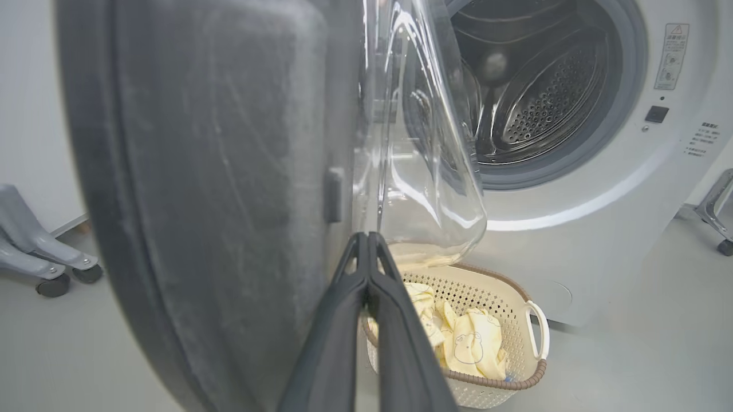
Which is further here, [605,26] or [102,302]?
[102,302]

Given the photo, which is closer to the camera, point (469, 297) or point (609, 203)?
point (609, 203)

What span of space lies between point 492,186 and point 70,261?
37.32 inches

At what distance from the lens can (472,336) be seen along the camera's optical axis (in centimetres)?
48.2

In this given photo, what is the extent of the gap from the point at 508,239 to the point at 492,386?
246 mm

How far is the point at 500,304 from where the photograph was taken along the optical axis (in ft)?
1.794

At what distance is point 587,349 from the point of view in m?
0.566

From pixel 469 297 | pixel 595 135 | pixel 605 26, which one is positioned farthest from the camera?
pixel 469 297

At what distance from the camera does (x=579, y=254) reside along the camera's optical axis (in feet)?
1.608

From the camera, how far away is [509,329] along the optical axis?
0.515m

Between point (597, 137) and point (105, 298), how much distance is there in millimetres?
1000

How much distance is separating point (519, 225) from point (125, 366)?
76.6 centimetres

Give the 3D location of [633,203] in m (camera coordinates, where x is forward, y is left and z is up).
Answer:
(0.418, -0.406, -0.007)

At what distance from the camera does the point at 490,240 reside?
532 millimetres

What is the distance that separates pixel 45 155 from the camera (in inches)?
25.81

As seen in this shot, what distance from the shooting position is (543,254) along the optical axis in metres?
0.514

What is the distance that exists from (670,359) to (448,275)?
0.494m

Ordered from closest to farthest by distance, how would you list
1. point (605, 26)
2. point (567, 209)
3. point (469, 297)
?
point (605, 26), point (567, 209), point (469, 297)

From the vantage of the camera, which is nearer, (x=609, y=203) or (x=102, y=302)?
(x=609, y=203)

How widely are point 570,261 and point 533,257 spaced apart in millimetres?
61

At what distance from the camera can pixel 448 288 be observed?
0.587 metres

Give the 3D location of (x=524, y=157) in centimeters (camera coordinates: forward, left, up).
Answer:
(47.9, -27.0, 7.0)

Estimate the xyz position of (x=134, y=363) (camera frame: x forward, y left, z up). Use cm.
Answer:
(50.8, 42.7, -30.5)
